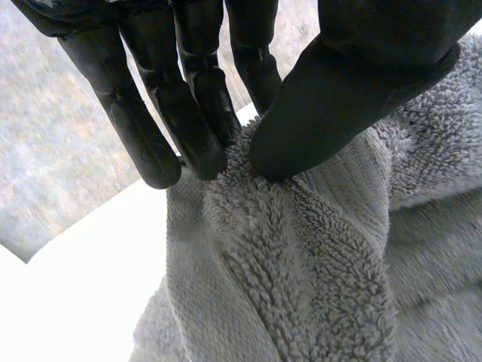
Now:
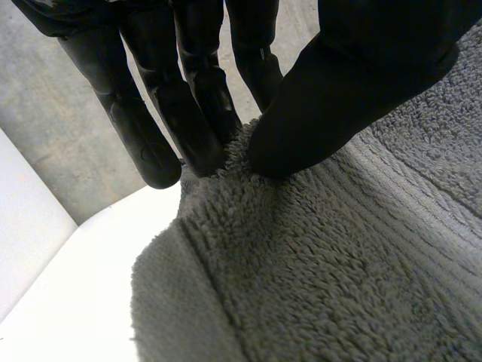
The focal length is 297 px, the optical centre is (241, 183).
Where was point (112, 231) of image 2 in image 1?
[65, 270]
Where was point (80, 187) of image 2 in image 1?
[21, 226]
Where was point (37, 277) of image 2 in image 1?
out of view
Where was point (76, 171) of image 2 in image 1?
[15, 212]
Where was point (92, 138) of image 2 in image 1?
[26, 178]
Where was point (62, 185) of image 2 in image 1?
[2, 227]
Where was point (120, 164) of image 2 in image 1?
[60, 199]
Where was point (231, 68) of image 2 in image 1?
hidden
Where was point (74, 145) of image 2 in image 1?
[8, 187]
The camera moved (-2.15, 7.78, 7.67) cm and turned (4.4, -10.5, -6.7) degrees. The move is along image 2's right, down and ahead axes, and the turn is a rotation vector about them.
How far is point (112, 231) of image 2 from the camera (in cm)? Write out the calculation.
In image 1: (65, 270)
Lens distortion: small
Corrected for the turn = (65, 270) rotated by (-4.4, 10.5, 6.7) degrees = (120, 270)
Disparity in y = 270 − 231 = 39 px
Pixels from centre = 270 − 183 = 87 px
Depth = (focal length × move down − pixels from centre × move ahead) / disparity = (297 × 7.78 − 87 × 7.67) / 39 = (2310.66 − 667.29) / 39 = 1643.37 / 39 = 42.1 cm
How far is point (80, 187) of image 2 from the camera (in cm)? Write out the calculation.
In image 1: (21, 226)
Lens distortion: small
Corrected for the turn = (21, 226) rotated by (-4.4, 10.5, 6.7) degrees = (90, 223)
Disparity in y = 223 − 187 = 36 px
Pixels from centre = 223 − 183 = 40 px
Depth = (focal length × move down − pixels from centre × move ahead) / disparity = (297 × 7.78 − 40 × 7.67) / 36 = (2310.66 − 306.8) / 36 = 2003.86 / 36 = 55.7 cm
